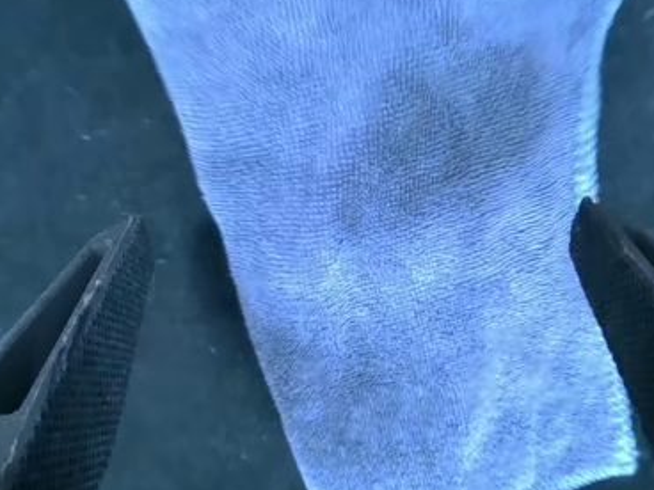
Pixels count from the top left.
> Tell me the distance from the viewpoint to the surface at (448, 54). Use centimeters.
12.1
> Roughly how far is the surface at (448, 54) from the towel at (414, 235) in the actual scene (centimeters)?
4.1
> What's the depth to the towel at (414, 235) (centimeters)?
13.7
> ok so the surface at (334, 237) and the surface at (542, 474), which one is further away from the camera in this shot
surface at (542, 474)
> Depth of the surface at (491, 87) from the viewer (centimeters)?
12.9
